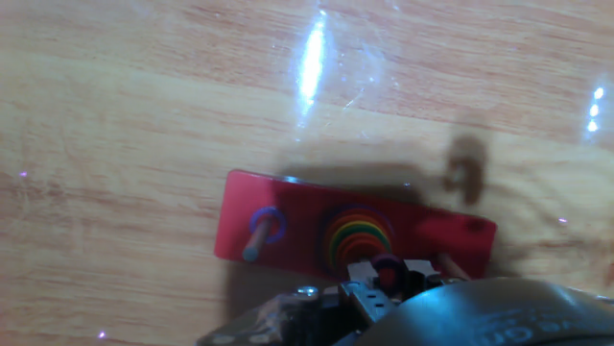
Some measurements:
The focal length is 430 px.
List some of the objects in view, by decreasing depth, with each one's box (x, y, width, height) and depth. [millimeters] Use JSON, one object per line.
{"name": "red peg board", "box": [215, 171, 282, 108], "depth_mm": 293}
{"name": "green ring", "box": [329, 225, 62, 43], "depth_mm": 254}

